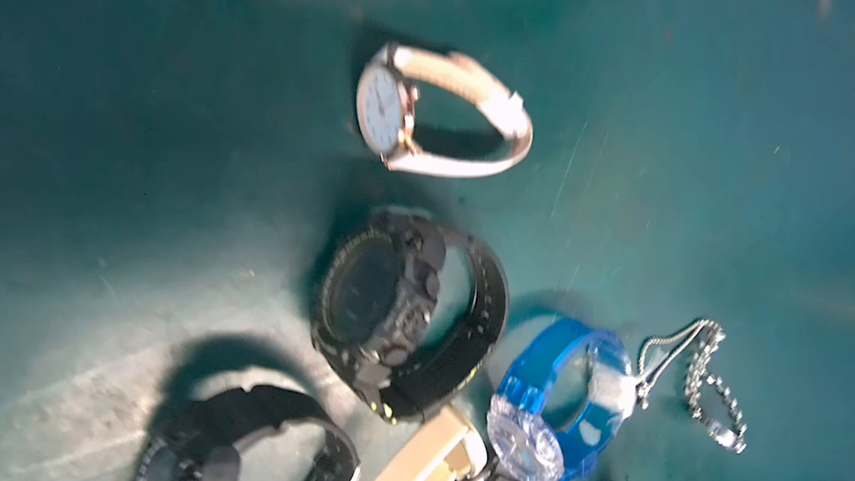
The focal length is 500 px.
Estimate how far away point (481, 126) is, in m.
0.22
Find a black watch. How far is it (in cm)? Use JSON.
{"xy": [380, 286], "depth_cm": 16.6}
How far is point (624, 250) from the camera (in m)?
0.26
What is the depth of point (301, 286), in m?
0.19
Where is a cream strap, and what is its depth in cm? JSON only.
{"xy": [439, 458], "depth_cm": 18.9}
